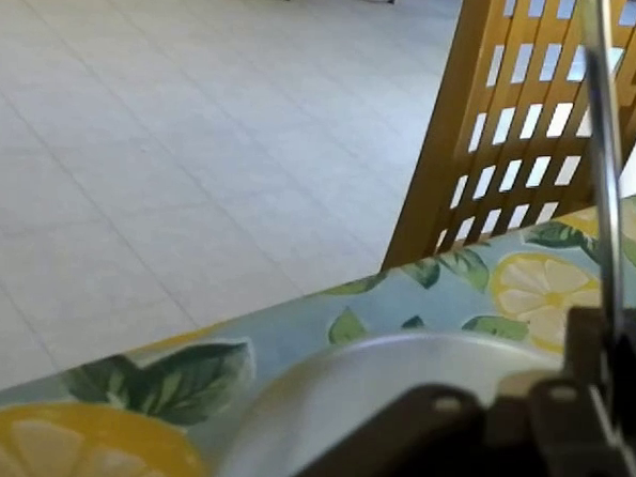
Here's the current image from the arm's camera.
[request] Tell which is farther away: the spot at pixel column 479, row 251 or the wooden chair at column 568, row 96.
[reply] wooden chair at column 568, row 96
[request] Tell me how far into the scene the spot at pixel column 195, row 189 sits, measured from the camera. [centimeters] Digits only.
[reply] 168.3
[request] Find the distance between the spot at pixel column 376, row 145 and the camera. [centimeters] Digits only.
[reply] 208.4
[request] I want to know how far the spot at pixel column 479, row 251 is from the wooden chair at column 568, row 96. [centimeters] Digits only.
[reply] 52.7
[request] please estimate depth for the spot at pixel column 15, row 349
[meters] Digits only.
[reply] 1.231
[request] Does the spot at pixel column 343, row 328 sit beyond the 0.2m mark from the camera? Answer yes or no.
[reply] Yes.
